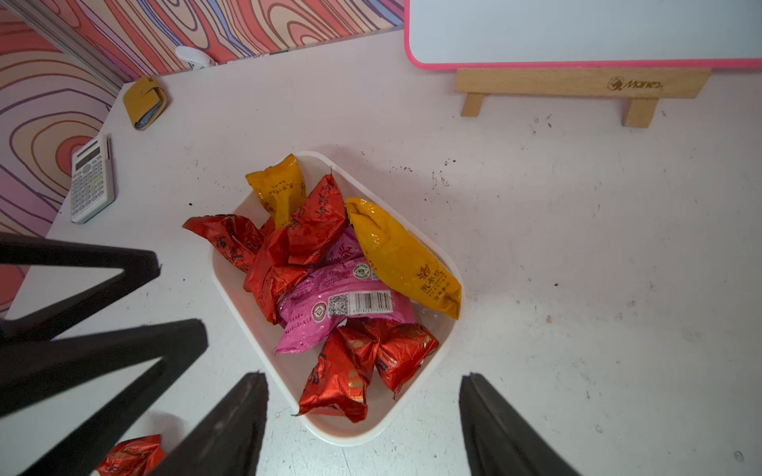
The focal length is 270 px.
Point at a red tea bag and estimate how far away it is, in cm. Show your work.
Pixel: (318, 220)
Edges: (288, 259), (341, 194)
Size in the image = sqrt((341 - 288)^2 + (259 - 194)^2) = 84 px
True size ≈ 7.9 cm
Distance = focal length * true size / size in the image = 270 * 7.9 / 84 = 25.4 cm
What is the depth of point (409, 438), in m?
0.23
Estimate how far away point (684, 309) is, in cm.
21.7
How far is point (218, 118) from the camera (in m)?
0.46
